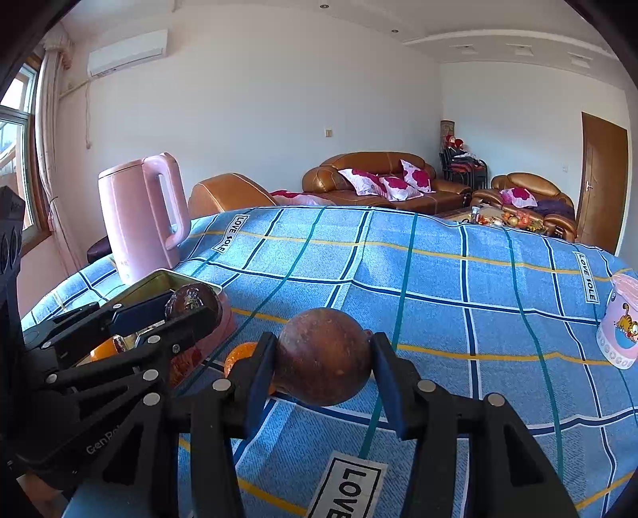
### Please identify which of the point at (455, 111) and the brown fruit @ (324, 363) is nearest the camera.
The brown fruit @ (324, 363)

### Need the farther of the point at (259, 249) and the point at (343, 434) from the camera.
The point at (259, 249)

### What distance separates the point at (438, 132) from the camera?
3.39 metres

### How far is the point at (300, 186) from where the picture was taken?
2.55 metres

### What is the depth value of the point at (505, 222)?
1.42 metres

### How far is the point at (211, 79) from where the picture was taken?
1.57 metres

